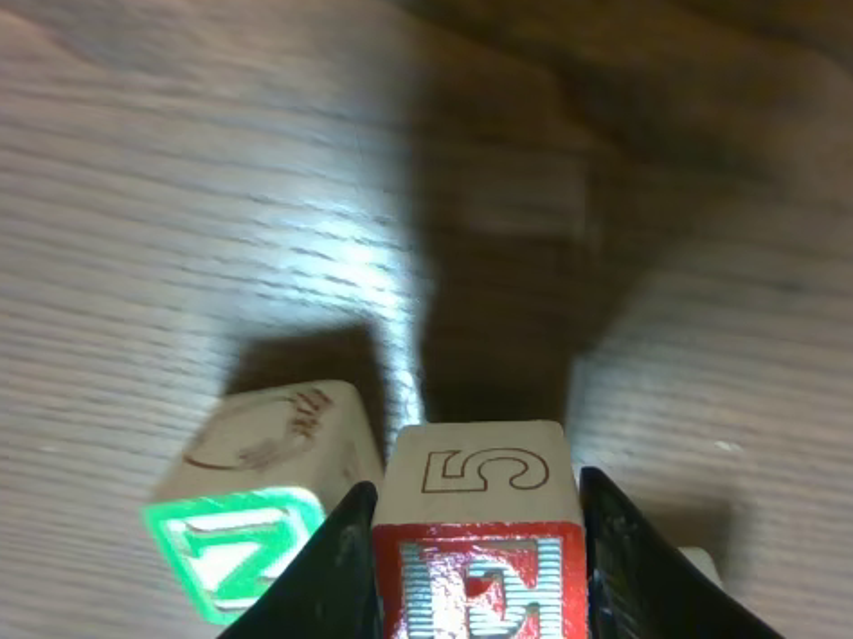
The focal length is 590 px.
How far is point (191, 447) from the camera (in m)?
0.103
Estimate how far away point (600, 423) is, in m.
0.117
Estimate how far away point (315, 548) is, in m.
0.072
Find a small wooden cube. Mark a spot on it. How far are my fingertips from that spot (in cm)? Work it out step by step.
Where the fingertips would meet: pixel (463, 526), depth ≈ 9.5 cm
Small wooden cube: pixel (479, 531), depth ≈ 8.0 cm
Ahead = object depth − fingertip depth = 8.0 − 9.5 = -1.5 cm
Right of the fingertips ≈ 0.2 cm
Down from the fingertips ≈ -0.5 cm
Total distance = √(ahead² + right² + down²) = √((-1.5)² + 0.2² + (-0.5)²) = 1.6 cm
